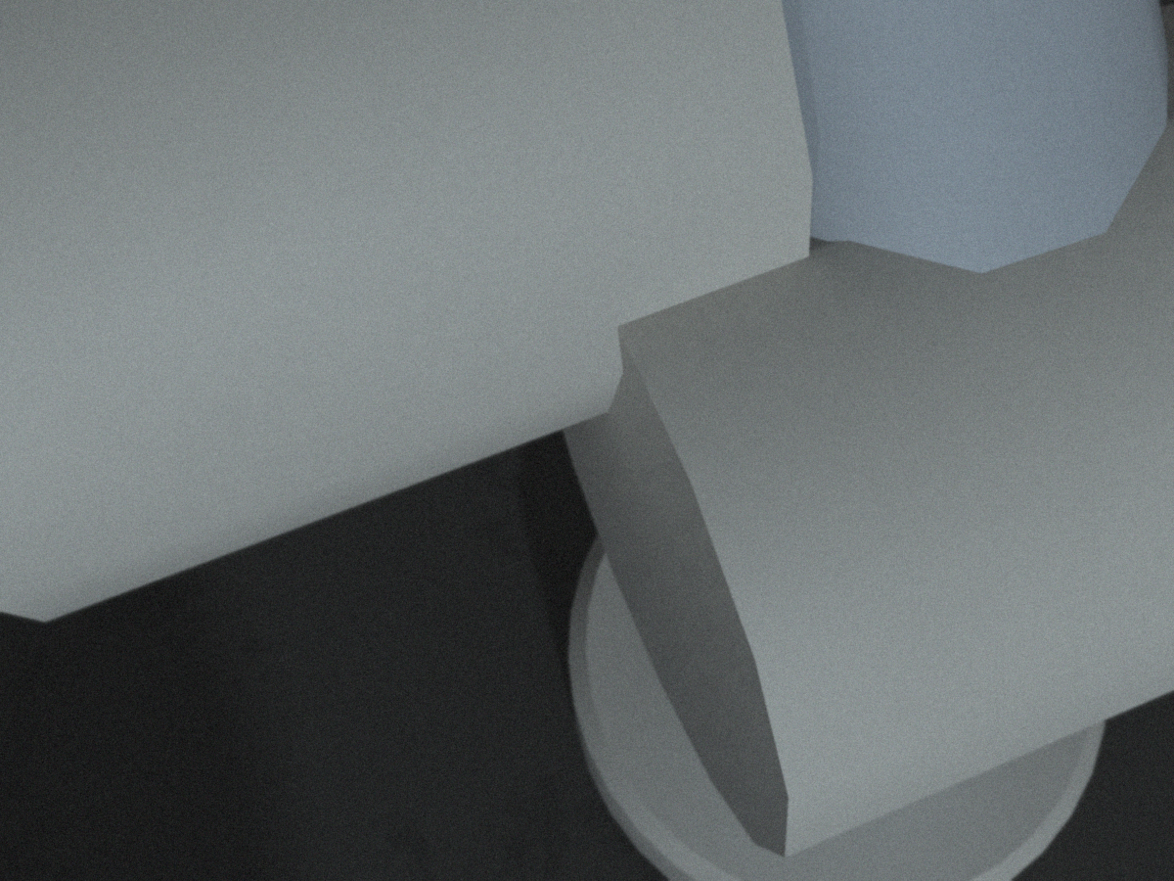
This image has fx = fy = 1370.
From the camera's viewpoint, the farther of the surface at (1171, 810) and the surface at (696, 724) is the surface at (1171, 810).
Between the surface at (165, 559) and the surface at (992, 814), the object deeper in the scene is the surface at (992, 814).
The camera's distance to the surface at (48, 632) comes out to 346 mm.
A string stretched from the surface at (1025, 847) to the surface at (48, 632) would measure 238 mm.
In this photo, of the surface at (265, 282) and the surface at (1025, 847), the one closer to the camera is the surface at (265, 282).
